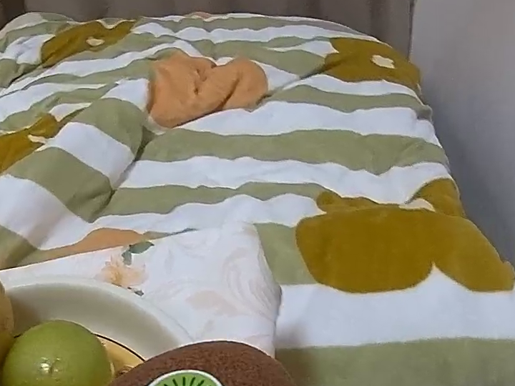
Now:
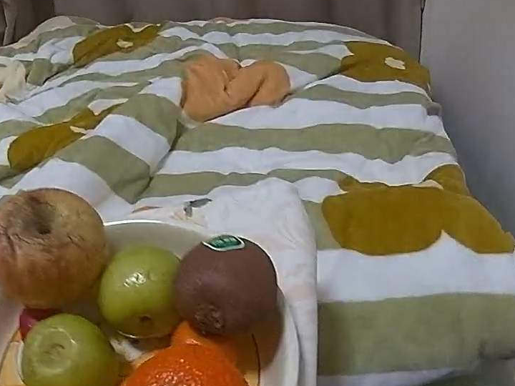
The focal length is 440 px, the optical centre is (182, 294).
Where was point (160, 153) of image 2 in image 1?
[122, 164]
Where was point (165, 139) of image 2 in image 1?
[129, 148]
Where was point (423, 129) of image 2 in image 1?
[412, 136]
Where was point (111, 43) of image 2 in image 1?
[81, 41]
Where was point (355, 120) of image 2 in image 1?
[337, 125]
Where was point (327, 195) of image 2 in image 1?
[303, 217]
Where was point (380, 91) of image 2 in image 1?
[365, 92]
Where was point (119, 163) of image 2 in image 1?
[75, 178]
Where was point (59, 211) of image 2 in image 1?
out of view
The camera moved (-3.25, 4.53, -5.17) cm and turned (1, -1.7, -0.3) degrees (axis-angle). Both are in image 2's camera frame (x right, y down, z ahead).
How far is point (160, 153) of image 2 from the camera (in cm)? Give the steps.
Same point in image 1: (122, 164)
Lens distortion: too large to triangulate
Depth by eye ≈ 68.3 cm
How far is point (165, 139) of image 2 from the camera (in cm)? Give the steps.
Same point in image 1: (129, 148)
Lens distortion: too large to triangulate
Depth by eye ≈ 69.6 cm
